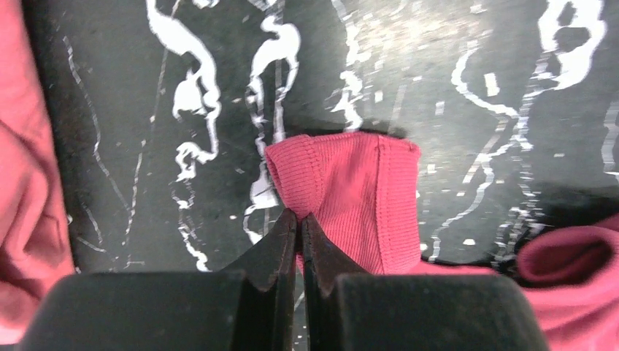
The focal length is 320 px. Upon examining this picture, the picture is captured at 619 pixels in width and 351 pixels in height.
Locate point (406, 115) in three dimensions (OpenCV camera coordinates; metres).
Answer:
(0.050, -0.030, 0.152)

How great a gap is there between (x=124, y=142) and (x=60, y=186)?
4.7 centimetres

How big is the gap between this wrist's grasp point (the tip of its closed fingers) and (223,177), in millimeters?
48

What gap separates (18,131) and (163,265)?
0.10 metres

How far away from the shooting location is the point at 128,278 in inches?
1.31

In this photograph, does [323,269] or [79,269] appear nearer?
[323,269]

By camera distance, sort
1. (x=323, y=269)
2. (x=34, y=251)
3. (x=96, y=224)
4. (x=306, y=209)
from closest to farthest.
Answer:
(x=323, y=269), (x=306, y=209), (x=34, y=251), (x=96, y=224)

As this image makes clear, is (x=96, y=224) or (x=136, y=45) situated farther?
(x=96, y=224)

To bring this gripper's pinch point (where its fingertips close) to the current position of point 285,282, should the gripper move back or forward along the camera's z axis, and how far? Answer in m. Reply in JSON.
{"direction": "back", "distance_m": 0.077}

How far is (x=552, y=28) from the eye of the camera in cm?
13.4

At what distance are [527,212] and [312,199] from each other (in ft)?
0.41

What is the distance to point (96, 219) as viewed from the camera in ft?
0.60

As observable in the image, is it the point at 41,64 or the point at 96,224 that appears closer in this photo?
the point at 41,64

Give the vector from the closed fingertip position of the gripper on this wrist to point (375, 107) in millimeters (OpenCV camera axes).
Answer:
(37, -52, 1)

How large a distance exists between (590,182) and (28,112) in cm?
28.1

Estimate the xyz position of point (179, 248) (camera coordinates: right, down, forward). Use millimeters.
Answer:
(-75, 42, 189)

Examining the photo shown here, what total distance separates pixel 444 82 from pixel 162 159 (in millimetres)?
144

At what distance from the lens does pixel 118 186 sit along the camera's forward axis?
17.2 cm

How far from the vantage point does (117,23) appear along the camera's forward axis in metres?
0.14

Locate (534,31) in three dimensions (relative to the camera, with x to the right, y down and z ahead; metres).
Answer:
(0.100, -0.064, 0.134)

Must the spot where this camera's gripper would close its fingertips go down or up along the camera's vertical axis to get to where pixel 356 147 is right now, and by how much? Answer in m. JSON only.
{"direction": "up", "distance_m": 0.032}

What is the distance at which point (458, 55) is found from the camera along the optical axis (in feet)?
0.46

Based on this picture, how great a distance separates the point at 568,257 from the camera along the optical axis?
6.78 inches

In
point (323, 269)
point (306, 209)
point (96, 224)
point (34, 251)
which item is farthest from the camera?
point (96, 224)

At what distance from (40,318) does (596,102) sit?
206 millimetres

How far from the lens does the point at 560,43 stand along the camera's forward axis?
0.446 ft

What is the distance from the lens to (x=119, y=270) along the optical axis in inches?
7.79
